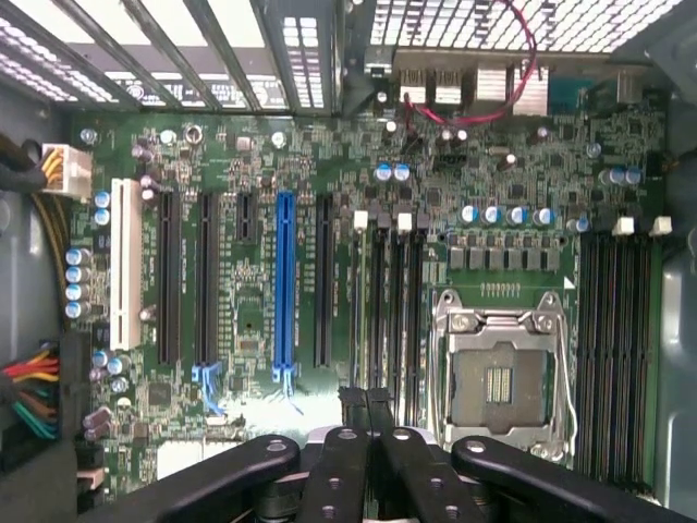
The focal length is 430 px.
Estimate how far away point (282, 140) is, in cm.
22.7
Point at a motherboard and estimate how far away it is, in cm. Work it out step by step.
Position in the image: (269, 264)
Edges: (68, 306), (655, 286)
Apparent size = √((655 − 68)² + (306 − 286)²) = 587 px
Actual size ≈ 31.2 cm
Depth = focal length × actual size ÷ apparent size = 430 × 31.2 ÷ 587 = 22.9 cm
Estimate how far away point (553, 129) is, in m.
0.232
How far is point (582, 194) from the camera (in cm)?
23.3
